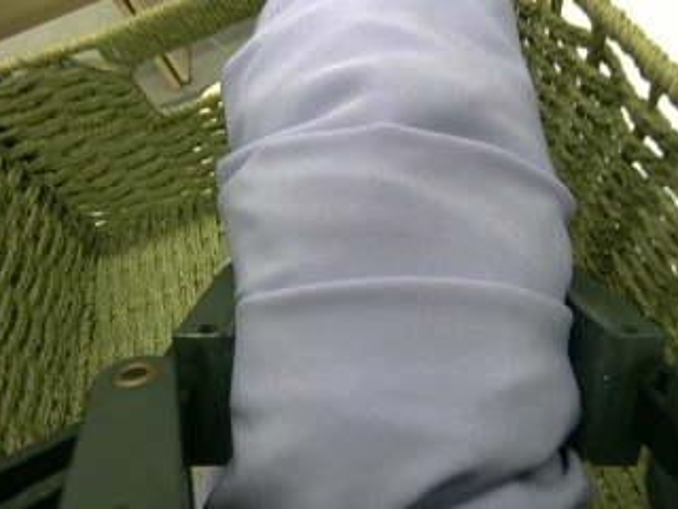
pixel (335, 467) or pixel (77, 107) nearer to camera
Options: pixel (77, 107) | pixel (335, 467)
pixel (335, 467)

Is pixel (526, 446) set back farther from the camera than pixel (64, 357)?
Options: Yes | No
No

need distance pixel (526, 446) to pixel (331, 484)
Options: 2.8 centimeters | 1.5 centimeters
2.8 centimeters

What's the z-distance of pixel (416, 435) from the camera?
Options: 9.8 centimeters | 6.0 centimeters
6.0 centimeters

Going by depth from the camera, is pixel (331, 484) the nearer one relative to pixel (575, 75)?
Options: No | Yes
Yes

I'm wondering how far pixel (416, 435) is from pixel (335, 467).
1.1 centimeters

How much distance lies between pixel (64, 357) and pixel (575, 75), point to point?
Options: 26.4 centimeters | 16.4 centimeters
26.4 centimeters

